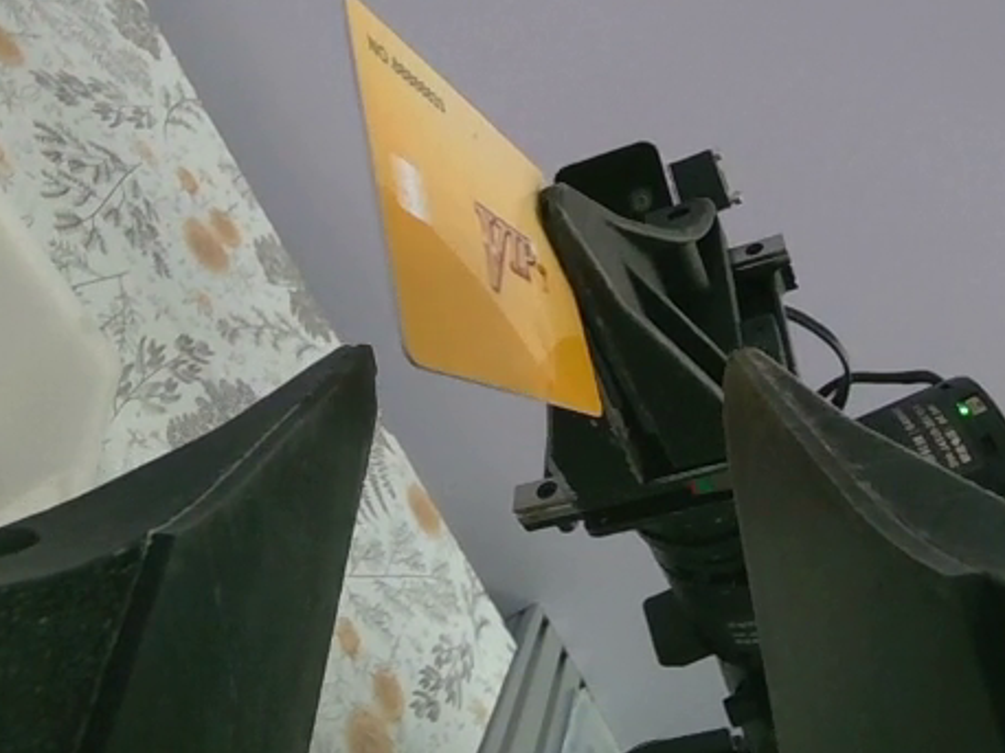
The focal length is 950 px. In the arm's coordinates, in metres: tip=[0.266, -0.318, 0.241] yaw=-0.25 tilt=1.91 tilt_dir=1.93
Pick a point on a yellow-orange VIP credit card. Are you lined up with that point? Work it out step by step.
Yellow-orange VIP credit card: pixel (479, 279)
Where the gripper would land if lowered vertically: (526, 377)
Offset right in the image ≈ -0.018 m
Offset up in the image ≈ -0.003 m
Image right, in the arm's axes = (cos(yaw), sin(yaw)) = (cos(-0.25), sin(-0.25)) = (0.969, -0.247)
Image up, in the arm's axes = (-sin(yaw), cos(yaw)) = (0.247, 0.969)
Move = offset right × image right + offset up × image up = -0.018 × (0.969, -0.247) + (-0.003) × (0.247, 0.969) = (-0.018, 0.002) m
Goal = tip + move = (0.266, -0.318) + (-0.018, 0.002) = (0.248, -0.316) m
Distance to move = √((-0.018)² + 0.002²) = 0.018 m
Lined up (within 0.02 m)? 0.018 < 0.02, so yes
